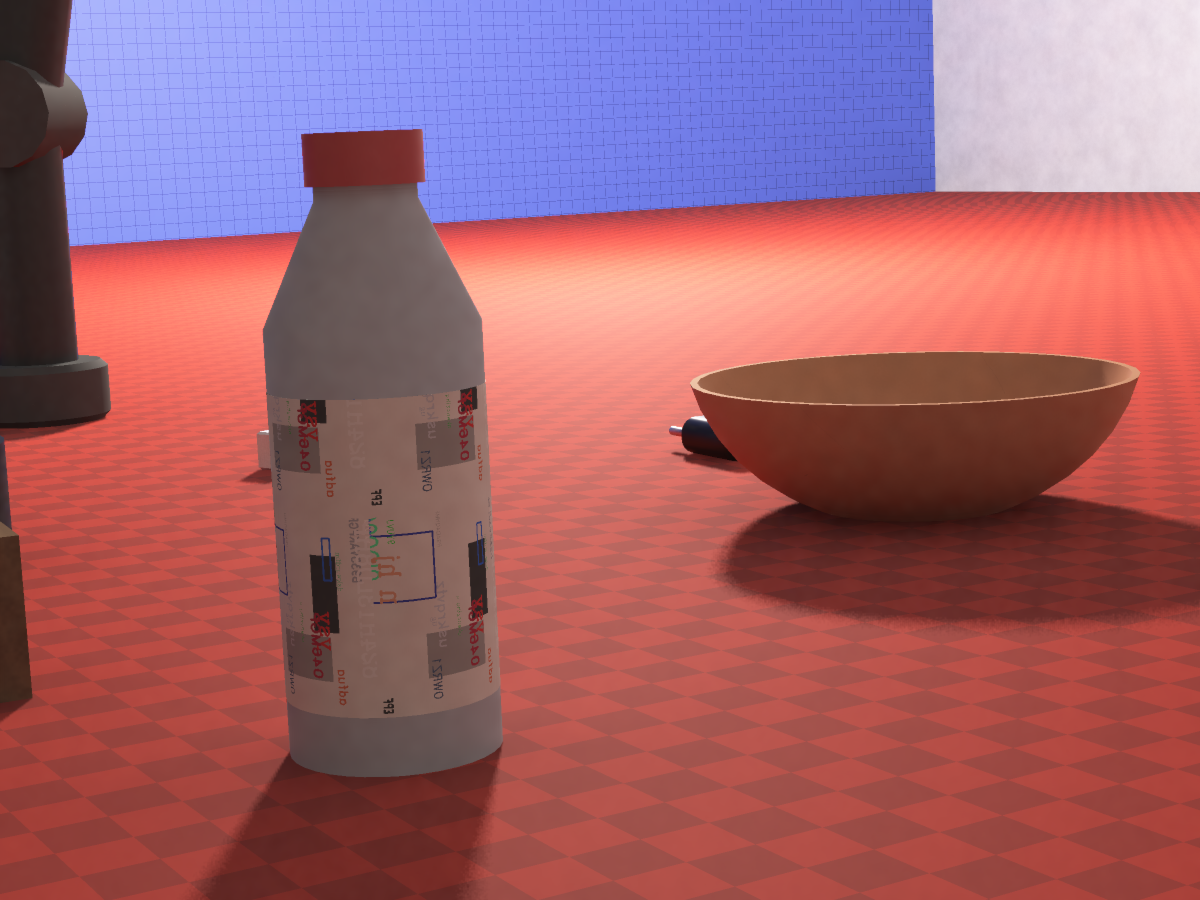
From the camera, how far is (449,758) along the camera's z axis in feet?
1.682

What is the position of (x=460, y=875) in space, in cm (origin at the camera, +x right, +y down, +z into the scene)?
(-3.0, 9.0, 43.8)

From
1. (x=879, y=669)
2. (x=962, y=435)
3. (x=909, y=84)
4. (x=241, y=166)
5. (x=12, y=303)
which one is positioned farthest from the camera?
(x=909, y=84)

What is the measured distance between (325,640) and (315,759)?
0.032 meters

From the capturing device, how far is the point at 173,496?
3.080 ft

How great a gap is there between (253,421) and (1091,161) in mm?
3350

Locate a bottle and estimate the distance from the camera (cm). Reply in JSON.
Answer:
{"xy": [380, 476], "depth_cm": 49.7}

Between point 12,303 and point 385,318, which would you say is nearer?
point 385,318

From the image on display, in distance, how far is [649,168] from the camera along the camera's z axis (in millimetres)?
4284

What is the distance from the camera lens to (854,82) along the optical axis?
4.533 meters

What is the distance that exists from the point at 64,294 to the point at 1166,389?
25.10 inches

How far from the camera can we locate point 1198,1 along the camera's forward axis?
13.021 ft

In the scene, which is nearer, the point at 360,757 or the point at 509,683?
the point at 360,757

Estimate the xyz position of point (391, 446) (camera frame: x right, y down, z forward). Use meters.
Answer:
(-0.050, -0.001, 0.497)

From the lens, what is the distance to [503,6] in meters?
4.070

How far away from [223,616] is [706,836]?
0.921ft

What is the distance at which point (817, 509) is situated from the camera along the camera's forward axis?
829 mm

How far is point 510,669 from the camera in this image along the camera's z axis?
0.607m
